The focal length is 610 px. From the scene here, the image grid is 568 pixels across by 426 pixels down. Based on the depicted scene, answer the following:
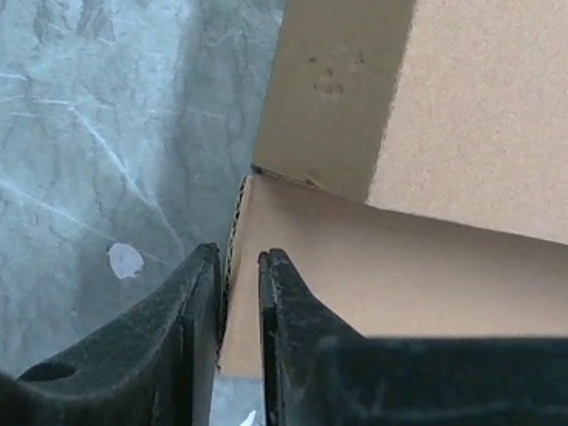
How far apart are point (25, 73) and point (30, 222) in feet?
0.123

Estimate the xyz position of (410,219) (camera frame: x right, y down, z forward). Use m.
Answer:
(0.038, 0.002, 0.184)

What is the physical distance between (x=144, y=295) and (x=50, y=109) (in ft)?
0.187

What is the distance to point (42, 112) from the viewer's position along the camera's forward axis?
14.9 centimetres

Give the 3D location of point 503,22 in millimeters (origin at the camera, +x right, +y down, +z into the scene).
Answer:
(45, -39, 125)

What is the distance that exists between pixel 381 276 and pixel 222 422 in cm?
6.7

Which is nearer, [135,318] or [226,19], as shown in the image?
[135,318]

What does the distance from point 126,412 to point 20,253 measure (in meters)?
0.113

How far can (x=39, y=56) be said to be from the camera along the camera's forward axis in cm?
14.6

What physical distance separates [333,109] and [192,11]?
5.2 centimetres

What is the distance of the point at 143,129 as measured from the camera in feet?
0.528

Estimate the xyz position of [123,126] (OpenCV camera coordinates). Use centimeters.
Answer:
(-4.3, -2.3, 15.9)

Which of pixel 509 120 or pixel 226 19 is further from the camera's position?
pixel 226 19

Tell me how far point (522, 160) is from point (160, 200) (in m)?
0.093

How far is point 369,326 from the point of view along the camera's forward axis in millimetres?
193

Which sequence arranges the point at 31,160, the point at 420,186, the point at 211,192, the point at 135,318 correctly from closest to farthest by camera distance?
the point at 135,318 < the point at 420,186 < the point at 31,160 < the point at 211,192

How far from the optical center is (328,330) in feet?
0.304

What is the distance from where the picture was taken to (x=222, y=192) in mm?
175

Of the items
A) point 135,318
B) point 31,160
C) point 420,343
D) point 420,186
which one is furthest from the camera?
point 31,160

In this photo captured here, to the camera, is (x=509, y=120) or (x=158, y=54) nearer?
(x=509, y=120)

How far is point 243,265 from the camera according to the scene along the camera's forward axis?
16.6 cm

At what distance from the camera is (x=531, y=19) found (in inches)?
5.03

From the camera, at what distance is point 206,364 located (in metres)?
0.123
